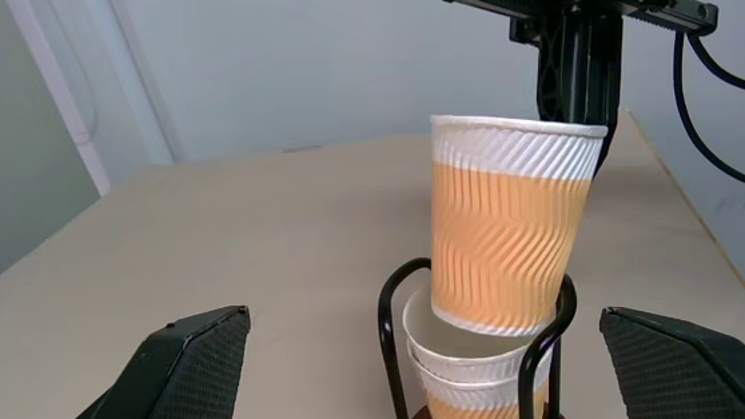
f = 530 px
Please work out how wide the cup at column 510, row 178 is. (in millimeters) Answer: The cup at column 510, row 178: about 58 millimeters.
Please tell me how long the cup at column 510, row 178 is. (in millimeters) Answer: That's around 87 millimeters.
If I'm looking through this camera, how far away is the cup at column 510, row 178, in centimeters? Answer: About 19.2 centimeters from the camera.
